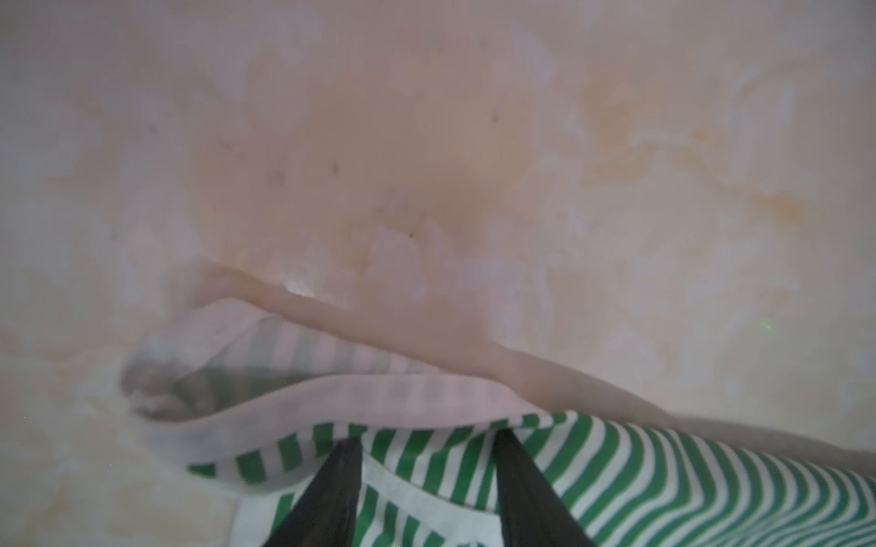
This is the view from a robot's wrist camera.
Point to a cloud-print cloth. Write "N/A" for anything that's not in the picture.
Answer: N/A
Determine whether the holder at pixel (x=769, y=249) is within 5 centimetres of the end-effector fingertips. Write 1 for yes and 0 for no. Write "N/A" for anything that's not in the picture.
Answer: N/A
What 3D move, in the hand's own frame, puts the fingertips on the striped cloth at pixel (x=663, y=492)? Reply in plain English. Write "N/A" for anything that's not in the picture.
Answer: Roughly 7.8 centimetres right, 1.7 centimetres down and 0.3 centimetres back.
